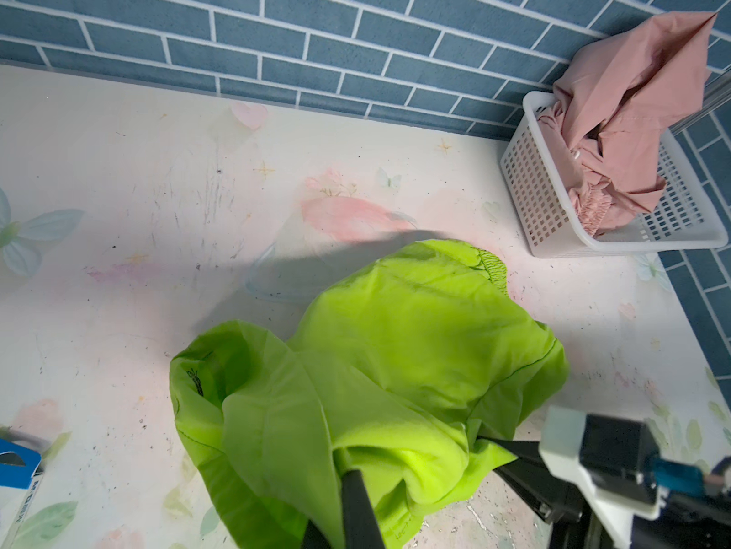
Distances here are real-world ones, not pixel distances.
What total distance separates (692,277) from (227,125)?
0.914 metres

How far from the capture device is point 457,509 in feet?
1.157

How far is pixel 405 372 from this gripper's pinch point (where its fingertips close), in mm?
255

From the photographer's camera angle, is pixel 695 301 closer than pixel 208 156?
No

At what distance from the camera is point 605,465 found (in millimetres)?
151

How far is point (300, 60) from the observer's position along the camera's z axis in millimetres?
467

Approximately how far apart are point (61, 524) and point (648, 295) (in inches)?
35.69

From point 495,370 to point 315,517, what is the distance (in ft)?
1.095

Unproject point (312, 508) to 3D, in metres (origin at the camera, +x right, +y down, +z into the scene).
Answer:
(-0.015, 0.062, 0.082)

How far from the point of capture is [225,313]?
344 mm

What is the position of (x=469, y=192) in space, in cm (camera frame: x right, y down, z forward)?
(17.7, -13.0, 56.6)

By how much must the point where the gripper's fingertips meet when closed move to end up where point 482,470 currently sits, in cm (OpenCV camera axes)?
(9.9, 8.5, 15.0)

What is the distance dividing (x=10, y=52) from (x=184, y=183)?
271 millimetres

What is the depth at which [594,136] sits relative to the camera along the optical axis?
0.539 meters

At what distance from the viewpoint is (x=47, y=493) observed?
0.232 meters

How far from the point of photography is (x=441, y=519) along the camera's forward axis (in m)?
0.342

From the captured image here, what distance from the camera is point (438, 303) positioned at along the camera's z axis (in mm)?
368

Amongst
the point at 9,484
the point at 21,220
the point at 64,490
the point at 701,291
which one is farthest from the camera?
the point at 701,291

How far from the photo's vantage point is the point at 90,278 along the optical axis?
0.309 metres

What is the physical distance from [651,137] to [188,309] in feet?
2.345

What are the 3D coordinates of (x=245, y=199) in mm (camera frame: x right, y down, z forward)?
(-165, -92, 409)

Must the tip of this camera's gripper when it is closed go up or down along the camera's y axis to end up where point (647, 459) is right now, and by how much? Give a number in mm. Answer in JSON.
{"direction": "down", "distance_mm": 25}

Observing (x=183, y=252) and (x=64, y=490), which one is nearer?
(x=64, y=490)

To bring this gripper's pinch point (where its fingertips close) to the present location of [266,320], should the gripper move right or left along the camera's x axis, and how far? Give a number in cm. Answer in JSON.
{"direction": "left", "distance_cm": 11.2}

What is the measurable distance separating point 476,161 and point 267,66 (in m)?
0.386

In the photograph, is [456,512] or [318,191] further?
[318,191]

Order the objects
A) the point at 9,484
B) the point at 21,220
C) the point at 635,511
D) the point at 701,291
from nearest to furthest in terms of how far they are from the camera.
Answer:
the point at 635,511, the point at 9,484, the point at 21,220, the point at 701,291
